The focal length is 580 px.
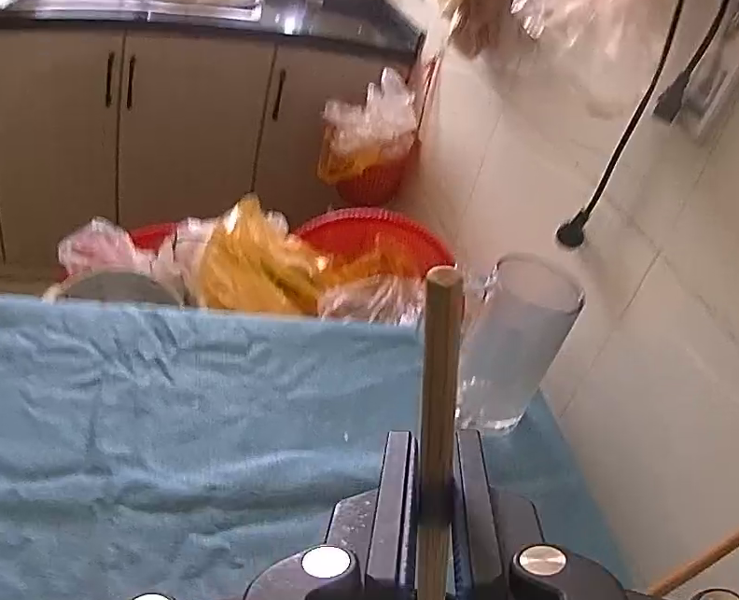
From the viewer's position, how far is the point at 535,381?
491 millimetres

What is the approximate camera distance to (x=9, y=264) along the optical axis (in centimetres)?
144.7

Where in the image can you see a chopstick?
[439,425]

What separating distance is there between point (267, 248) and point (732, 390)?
0.652m

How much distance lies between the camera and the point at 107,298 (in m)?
0.805

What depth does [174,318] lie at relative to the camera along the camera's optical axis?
0.532m

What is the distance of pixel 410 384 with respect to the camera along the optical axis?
539mm

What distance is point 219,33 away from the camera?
1203mm

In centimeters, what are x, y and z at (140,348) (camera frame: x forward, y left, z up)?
(49.2, 20.9, -4.3)

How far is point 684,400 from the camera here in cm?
50.7

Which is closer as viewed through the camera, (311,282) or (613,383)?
(613,383)

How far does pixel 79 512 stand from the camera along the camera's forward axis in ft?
1.167

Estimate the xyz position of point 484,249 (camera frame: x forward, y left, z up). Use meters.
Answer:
(0.947, -0.192, 0.085)

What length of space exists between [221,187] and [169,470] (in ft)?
3.773

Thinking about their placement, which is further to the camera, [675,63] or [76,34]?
[76,34]

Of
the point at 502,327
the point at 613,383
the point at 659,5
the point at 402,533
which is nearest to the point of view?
the point at 402,533

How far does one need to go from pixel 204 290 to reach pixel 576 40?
603 mm

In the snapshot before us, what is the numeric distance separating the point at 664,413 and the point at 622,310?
0.133 m
